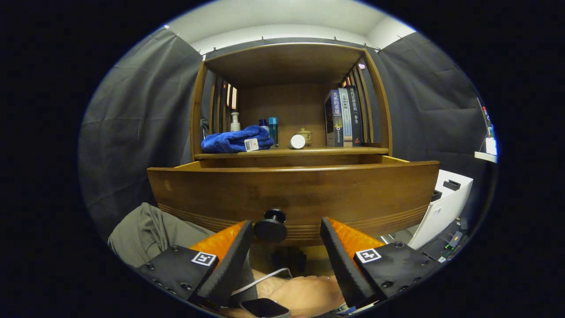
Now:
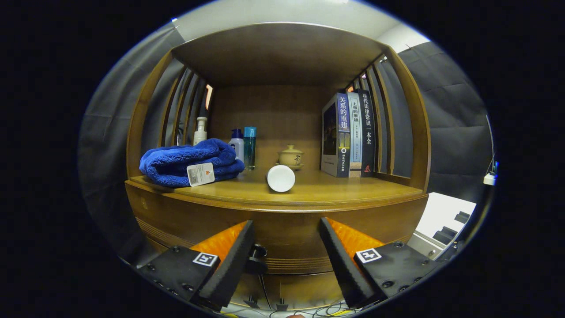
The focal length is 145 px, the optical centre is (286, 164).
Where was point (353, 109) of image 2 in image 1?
[343, 100]
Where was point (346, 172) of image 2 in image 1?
[341, 142]
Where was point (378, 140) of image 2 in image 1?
[363, 120]
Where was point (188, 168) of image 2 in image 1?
[245, 141]
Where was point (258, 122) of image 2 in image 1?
[276, 113]
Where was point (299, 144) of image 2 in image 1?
[308, 127]
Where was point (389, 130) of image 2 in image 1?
[368, 113]
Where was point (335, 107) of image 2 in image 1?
[330, 100]
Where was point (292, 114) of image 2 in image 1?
[302, 106]
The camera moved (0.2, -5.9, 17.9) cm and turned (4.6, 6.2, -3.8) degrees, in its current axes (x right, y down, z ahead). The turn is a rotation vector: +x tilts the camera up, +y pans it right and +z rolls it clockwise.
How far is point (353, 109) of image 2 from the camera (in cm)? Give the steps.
Same point in image 1: (343, 100)
Lens distortion: too large to triangulate
Depth by eye ≈ 31.6 cm
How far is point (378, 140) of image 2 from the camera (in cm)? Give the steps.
Same point in image 1: (363, 120)
Lens distortion: too large to triangulate
Depth by eye ≈ 31.1 cm
